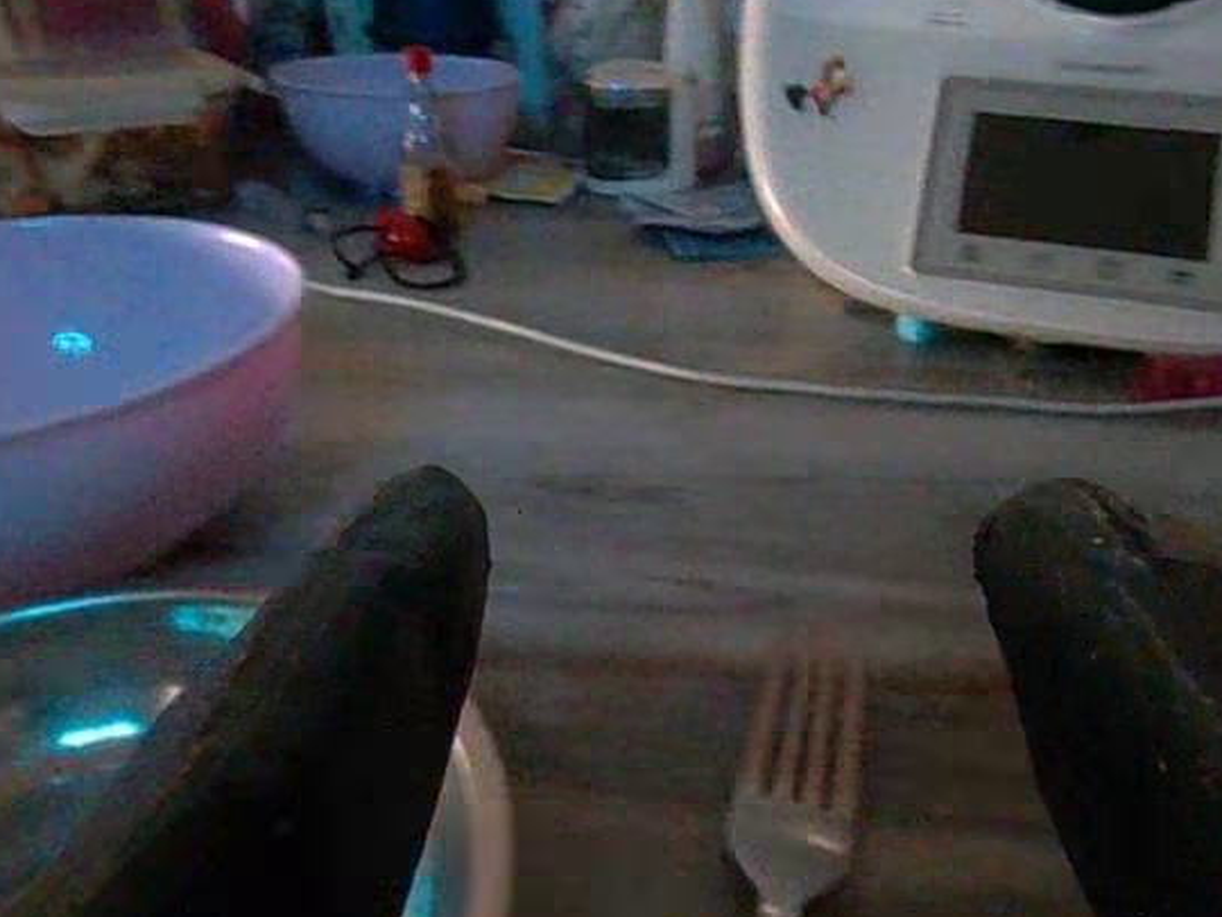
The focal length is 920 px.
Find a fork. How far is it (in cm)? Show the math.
Location: (793, 829)
Endpoints: (724, 834), (857, 841)
Apparent size = √((857 − 724)² + (841 − 834)²) = 133 px
Physical size ≈ 2.4 cm
Distance = focal length × physical size / apparent size = 920 × 2.4 / 133 = 16.6 cm
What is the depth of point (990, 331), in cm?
37.2
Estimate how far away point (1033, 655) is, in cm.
8.6
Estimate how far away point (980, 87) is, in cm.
35.2
